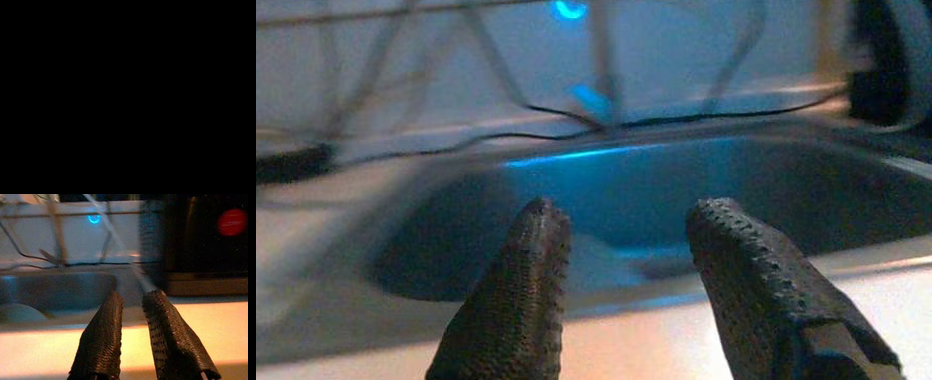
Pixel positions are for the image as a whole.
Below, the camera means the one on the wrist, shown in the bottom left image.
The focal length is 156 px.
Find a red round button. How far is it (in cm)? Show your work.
Location: (231, 222)
Endpoints: (232, 209), (232, 235)
Apparent span = 235 - 209 = 26 px
True span: about 4.1 cm
Depth = focal length * true span / apparent span = 156 * 4.1 / 26 = 24.6 cm
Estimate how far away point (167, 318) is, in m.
0.07
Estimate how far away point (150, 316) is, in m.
0.09
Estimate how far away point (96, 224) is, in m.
0.59
